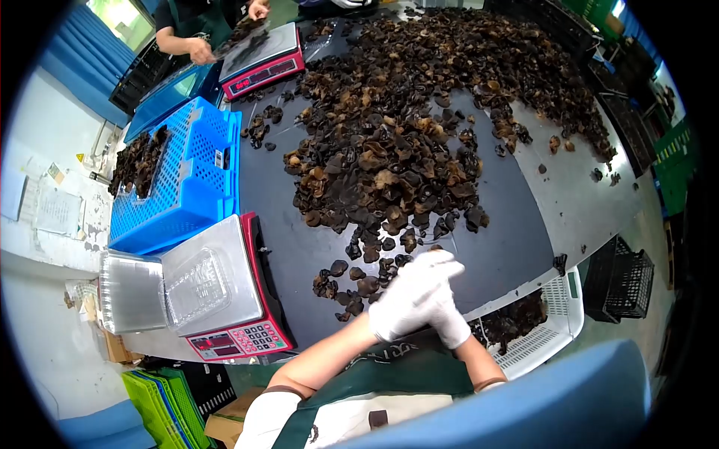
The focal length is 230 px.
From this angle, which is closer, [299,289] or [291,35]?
[299,289]

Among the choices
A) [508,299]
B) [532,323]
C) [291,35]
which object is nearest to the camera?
[508,299]

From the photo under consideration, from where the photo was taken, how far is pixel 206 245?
1.411 feet

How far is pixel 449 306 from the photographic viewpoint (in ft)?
1.156

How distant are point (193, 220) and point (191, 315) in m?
0.234

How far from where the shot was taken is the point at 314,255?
0.495 metres

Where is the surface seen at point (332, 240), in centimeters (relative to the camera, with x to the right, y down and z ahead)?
(-4.1, 2.7, 50.0)

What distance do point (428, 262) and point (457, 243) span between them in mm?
193

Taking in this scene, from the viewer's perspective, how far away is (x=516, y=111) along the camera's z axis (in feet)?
1.642

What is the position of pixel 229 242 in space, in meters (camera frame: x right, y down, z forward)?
(-0.248, 0.029, 0.423)

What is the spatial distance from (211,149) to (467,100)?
2.403 feet

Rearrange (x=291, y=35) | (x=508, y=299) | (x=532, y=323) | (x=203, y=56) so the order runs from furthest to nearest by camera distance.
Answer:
1. (x=532, y=323)
2. (x=291, y=35)
3. (x=203, y=56)
4. (x=508, y=299)

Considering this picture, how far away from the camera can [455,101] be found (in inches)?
20.38

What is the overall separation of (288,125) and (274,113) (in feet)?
0.221

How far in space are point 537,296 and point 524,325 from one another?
0.492 ft

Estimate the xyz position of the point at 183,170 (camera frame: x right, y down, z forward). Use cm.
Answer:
(-39.2, -13.5, 42.3)

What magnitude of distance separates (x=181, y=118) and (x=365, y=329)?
0.714 meters

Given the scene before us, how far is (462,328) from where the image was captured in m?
0.333

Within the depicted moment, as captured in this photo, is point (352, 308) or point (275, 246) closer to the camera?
point (352, 308)

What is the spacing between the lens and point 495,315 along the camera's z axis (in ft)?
2.735

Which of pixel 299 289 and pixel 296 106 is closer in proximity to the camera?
pixel 299 289

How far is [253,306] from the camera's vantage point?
39.2 cm

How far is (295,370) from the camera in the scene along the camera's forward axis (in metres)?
0.304
